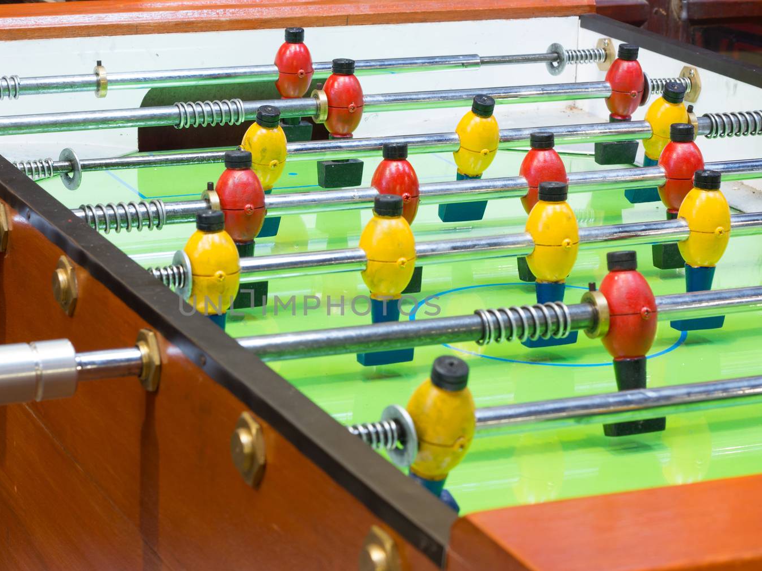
### More than 56 cm between the camera and the yellow wooden player figure seen at (387, 268)?
yes

### The chrome steel rod seen at (216, 76) or the red wooden player figure seen at (629, 332), which one's closer?
the red wooden player figure

### For my depth test, please say which of the metal player rod seen at (406, 139) and the spot at pixel (287, 264) is the farther object.
the metal player rod seen at (406, 139)

### Could you estimate how far the coiled metal spring seen at (525, 322) is from the camera?
110.9 cm

### Is the separation between the spot at pixel (694, 469) and the camera under 60 cm?
no

### Is the spot at pixel (615, 452) at less than 56 cm from the camera?
no

### For this image, determine the depth of the spot at pixel (65, 430).
118.0 cm

